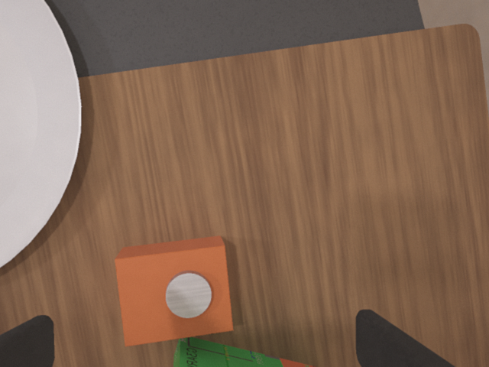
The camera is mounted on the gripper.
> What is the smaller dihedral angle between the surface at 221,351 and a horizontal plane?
90°
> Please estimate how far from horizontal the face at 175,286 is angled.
1°
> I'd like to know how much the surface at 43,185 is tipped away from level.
26°
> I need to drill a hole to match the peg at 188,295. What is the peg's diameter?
0.03 metres
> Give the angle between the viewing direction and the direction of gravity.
9°
